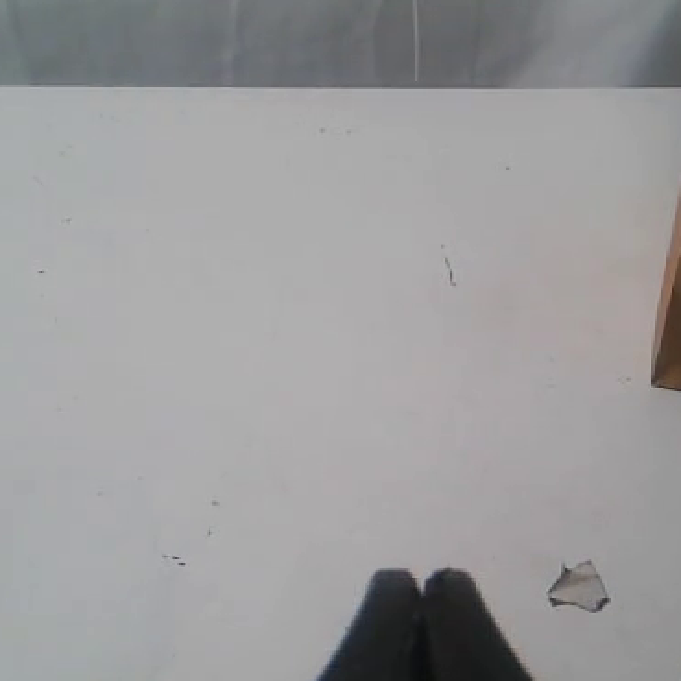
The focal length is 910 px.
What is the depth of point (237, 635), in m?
0.300
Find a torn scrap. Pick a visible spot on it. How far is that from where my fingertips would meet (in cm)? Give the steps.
Where the fingertips would meet: pixel (421, 636), depth ~ 12.0 cm
Torn scrap: pixel (578, 587), depth ~ 32.5 cm
Ahead = object depth - fingertip depth = 32.5 - 12.0 = 20.5 cm
Right of the fingertips ~ 5.9 cm
Down from the fingertips ~ 3.7 cm
Straight-line distance = sqrt(ahead**2 + right**2 + down**2) = sqrt(20.5**2 + 5.9**2 + 3.7**2) = 21.7 cm
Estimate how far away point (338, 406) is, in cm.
39.6
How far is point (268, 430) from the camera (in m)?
0.380
